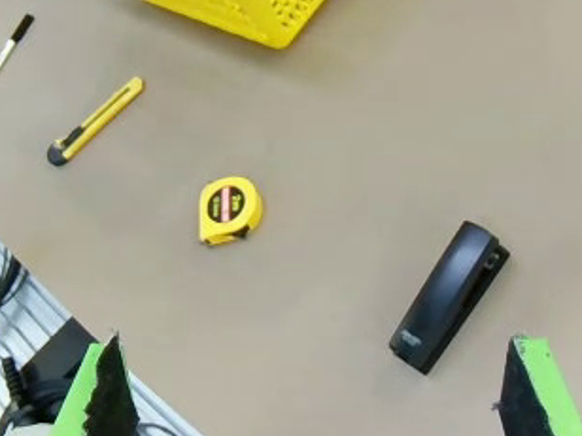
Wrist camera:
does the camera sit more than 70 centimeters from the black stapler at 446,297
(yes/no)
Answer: no
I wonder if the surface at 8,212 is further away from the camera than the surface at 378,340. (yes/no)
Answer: yes
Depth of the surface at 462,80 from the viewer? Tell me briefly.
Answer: Depth: 62.2 centimeters.
